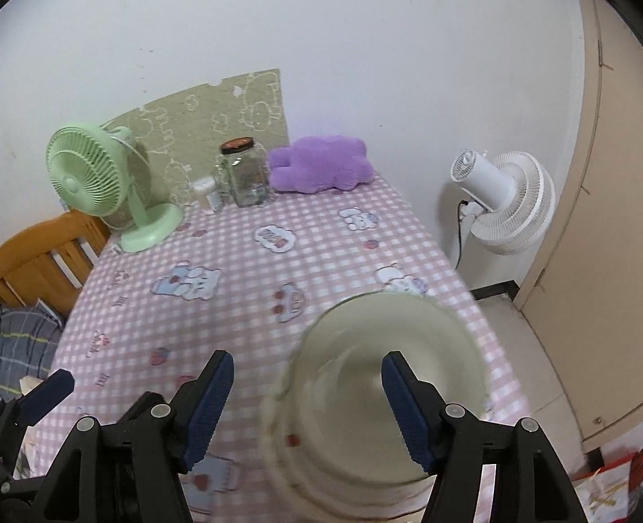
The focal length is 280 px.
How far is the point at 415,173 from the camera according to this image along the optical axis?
710 millimetres

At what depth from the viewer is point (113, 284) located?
0.425 m

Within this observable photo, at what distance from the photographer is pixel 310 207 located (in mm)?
544

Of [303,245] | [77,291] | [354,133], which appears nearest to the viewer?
[303,245]

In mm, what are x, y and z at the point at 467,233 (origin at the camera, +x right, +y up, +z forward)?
(390, 81, 661)

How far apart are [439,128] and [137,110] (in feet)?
2.439

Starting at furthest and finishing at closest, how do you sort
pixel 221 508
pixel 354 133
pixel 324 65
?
pixel 354 133 > pixel 324 65 > pixel 221 508

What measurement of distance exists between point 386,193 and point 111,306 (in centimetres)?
59.1

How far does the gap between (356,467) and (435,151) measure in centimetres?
75.4

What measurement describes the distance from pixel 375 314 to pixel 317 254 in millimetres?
265

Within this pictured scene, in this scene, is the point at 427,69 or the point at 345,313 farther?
the point at 427,69

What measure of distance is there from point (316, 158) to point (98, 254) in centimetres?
67.4

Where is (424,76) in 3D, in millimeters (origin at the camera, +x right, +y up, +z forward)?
(257, 460, 531)

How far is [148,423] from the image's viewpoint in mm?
58

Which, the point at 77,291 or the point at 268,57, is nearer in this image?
the point at 268,57

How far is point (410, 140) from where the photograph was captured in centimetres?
64.3

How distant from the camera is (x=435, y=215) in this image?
0.815 m

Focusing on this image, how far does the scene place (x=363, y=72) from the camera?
51.5cm

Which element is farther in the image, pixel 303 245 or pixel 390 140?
pixel 390 140

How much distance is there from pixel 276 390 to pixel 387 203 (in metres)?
0.425

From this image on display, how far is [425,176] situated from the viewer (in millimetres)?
721

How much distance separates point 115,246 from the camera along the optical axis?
49.7 cm

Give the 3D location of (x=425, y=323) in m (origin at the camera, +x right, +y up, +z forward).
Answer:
(0.070, -0.040, 0.173)
